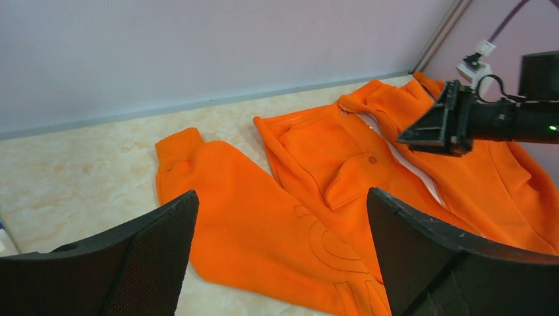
Input: Distance of the point at (151,168) from the lens, in cm?
Output: 45.9
Input: How far back from the lens is the point at (243,153), in cm?
Output: 52.1
Input: Could you work out the distance between the point at (265,125) and the point at (180,97), in cm?
Output: 18.1
Input: Estimate the distance that separates the point at (151,168) and the point at (29,220). In cm, please.
Output: 16.2
